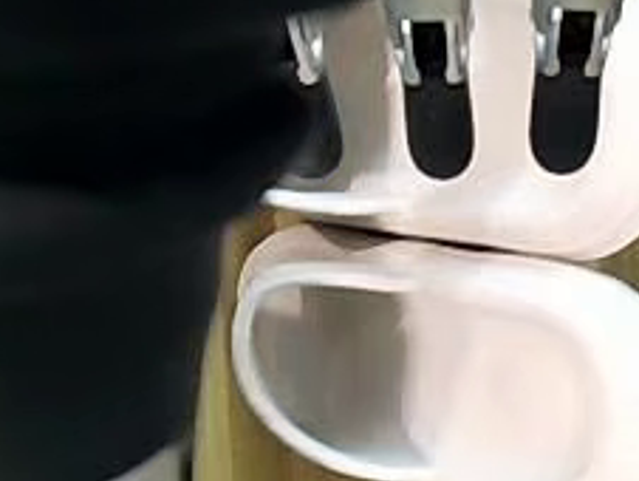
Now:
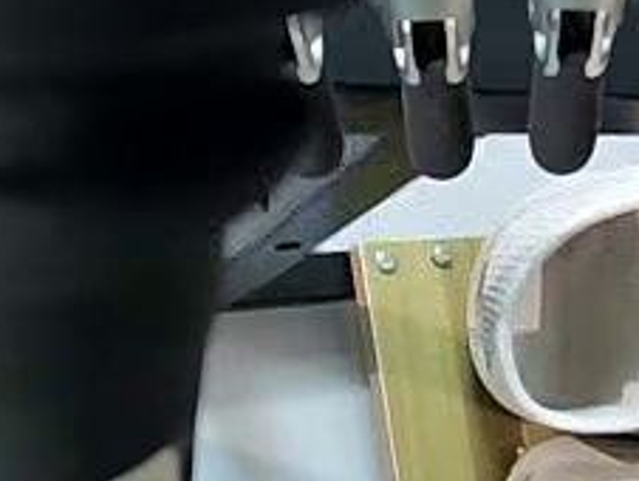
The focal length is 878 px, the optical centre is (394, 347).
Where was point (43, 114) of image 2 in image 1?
on the gripper
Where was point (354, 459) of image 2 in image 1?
hidden
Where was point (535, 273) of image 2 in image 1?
hidden
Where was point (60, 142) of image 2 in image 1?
on the gripper
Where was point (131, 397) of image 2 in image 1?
on the gripper
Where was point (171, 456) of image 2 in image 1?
on the gripper
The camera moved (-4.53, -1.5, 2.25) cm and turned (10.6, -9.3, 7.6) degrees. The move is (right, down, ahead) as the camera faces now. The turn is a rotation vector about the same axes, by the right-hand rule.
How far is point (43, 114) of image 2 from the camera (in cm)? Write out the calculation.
Same point in image 1: it moves with the camera, so can't triangulate
Depth ≈ 4.3 cm
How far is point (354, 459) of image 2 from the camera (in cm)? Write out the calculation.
Same point in image 1: hidden, so can't triangulate
Depth ≈ 38.7 cm
